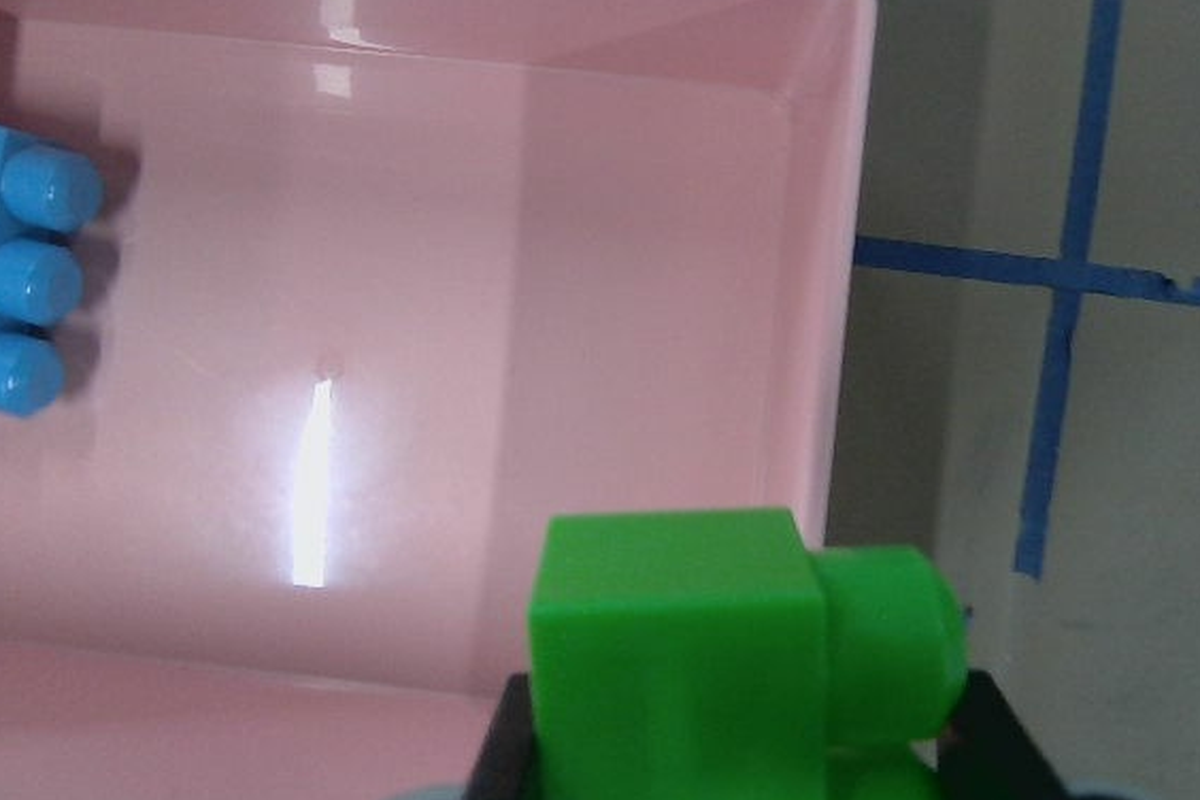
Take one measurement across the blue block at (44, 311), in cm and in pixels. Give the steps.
Real size ≈ 8.8 cm
Opposite edges: (44, 143), (44, 405)
Apparent size = 405 - 143 = 262 px
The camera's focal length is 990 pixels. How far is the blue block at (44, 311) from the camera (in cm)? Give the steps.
Depth = focal length · real size / apparent size = 990 · 8.8 / 262 = 33.3 cm
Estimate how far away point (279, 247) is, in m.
0.34
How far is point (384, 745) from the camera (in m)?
0.31
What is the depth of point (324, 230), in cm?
34.2
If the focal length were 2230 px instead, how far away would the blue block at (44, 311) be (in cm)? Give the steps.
Depth = focal length · real size / apparent size = 2230 · 8.8 / 262 = 74.9 cm
